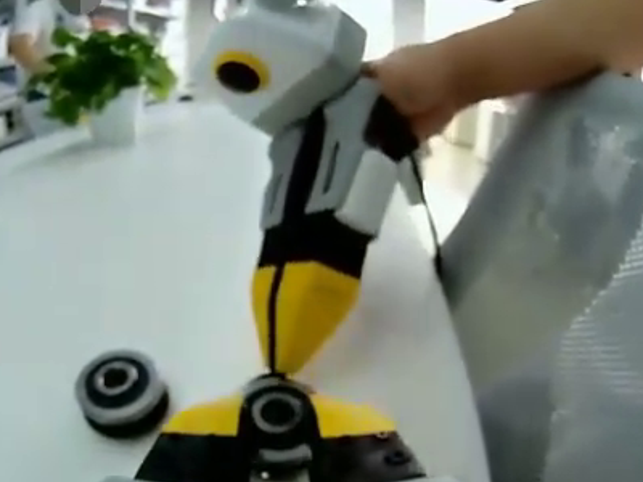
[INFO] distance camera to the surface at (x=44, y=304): 0.18 m
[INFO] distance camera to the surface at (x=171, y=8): 3.29 m
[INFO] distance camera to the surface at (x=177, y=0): 3.46 m
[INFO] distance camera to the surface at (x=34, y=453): 0.09 m
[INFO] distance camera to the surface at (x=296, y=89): 0.15 m
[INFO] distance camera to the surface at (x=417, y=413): 0.14 m
